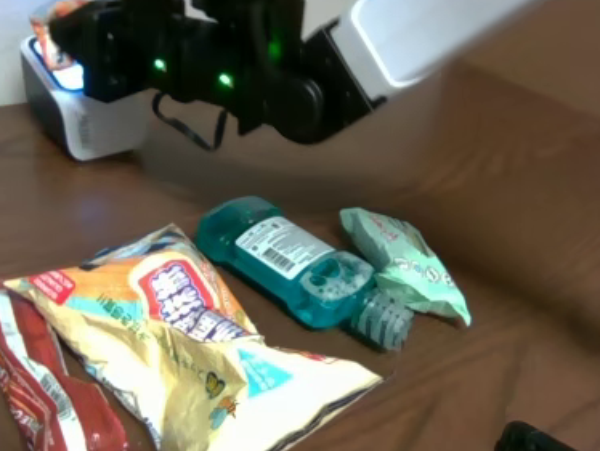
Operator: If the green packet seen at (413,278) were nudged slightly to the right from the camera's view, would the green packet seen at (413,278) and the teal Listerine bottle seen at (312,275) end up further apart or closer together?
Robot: Further apart.
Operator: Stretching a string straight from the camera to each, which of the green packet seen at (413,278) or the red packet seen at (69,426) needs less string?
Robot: The red packet.
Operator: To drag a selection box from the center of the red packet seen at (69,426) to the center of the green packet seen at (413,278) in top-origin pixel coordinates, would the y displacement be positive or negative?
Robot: Negative.
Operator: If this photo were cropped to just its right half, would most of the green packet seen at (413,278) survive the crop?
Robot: Yes.
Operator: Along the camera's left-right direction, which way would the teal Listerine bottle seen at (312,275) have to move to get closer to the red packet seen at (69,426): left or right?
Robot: Left.
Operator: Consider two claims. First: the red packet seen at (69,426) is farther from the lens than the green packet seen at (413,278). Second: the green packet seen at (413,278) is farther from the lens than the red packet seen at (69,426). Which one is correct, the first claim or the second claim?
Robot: The second claim.
